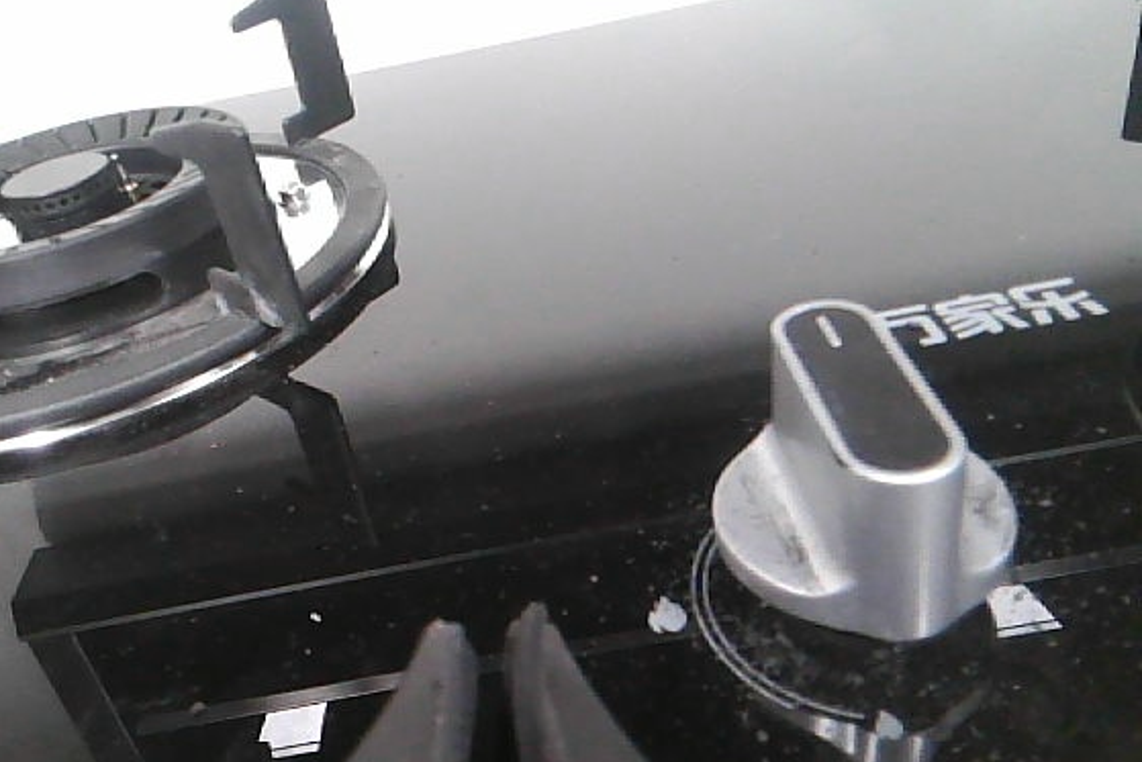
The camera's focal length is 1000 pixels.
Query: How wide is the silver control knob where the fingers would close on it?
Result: About 3.9 cm.
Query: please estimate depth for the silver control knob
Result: I'd say 12.7 cm.
